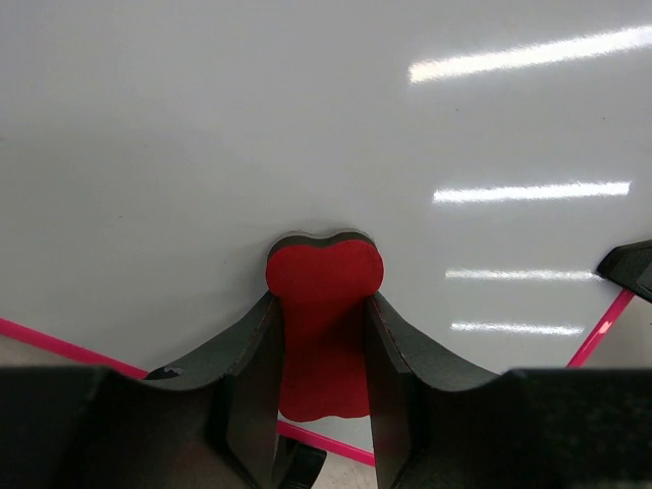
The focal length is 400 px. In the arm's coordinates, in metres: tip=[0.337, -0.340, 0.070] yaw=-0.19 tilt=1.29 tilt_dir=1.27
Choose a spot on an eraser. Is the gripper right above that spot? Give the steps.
Eraser: pixel (324, 295)
Going straight down, the gripper lands at: (323, 296)
Error right in the image ≈ -0.005 m
Error up in the image ≈ -0.004 m
Image right, in the arm's axes = (cos(yaw), sin(yaw)) = (cos(-0.19), sin(-0.19)) = (0.982, -0.189)
Image up, in the arm's axes = (-sin(yaw), cos(yaw)) = (0.189, 0.982)
Move = error right × image right + error up × image up = -0.005 × (0.982, -0.189) + (-0.004) × (0.189, 0.982) = (-0.006, -0.003) m
Target = tip + move = (0.337, -0.340) + (-0.006, -0.003) = (0.331, -0.343) m
Length of the move = √((-0.006)² + (-0.003)²) = 0.007 m
Lined up (within 0.02 m)? 0.007 < 0.02, so yes
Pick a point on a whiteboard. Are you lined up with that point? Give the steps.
Whiteboard: pixel (306, 122)
Going straight down, the gripper lands at: (323, 296)
Error right in the image ≈ -0.018 m
Error up in the image ≈ 0.052 m
Image right, in the arm's axes = (cos(yaw), sin(yaw)) = (cos(-0.19), sin(-0.19)) = (0.982, -0.189)
Image up, in the arm's axes = (-sin(yaw), cos(yaw)) = (0.189, 0.982)
Move = error right × image right + error up × image up = -0.018 × (0.982, -0.189) + 0.052 × (0.189, 0.982) = (-0.008, 0.054) m
Target = tip + move = (0.337, -0.340) + (-0.008, 0.054) = (0.329, -0.286) m
Length of the move = √((-0.008)² + 0.054²) = 0.055 m
Lined up (within 0.02 m)? 0.055 ≥ 0.02, so no
